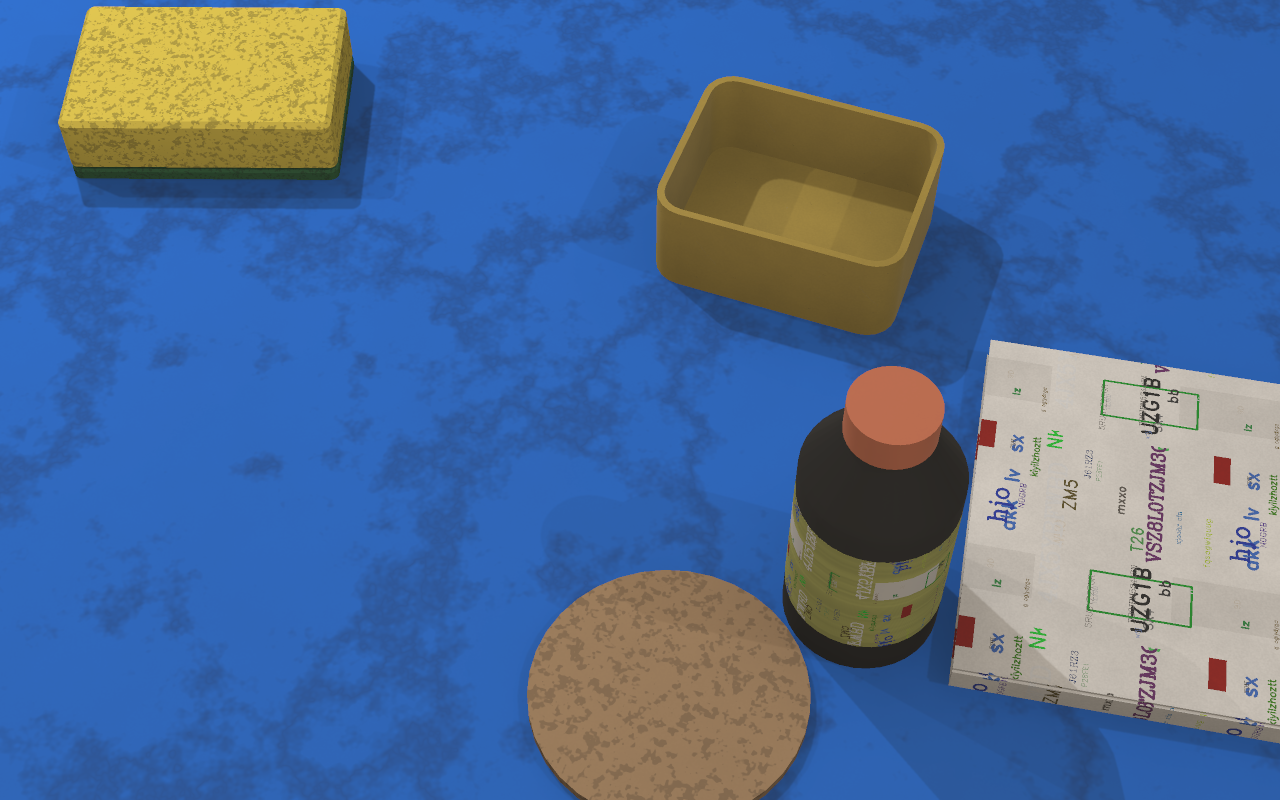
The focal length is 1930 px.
Is the bottle near 874,522 at a shallower depth than the tray near 801,196? Reply YES or NO. YES
Where along the depth axis is the sponge near 209,93, counting from the camera? 78.2 centimeters
quick q: the coaster near 668,691 under 100 centimeters from the cam? Reply YES or NO. YES
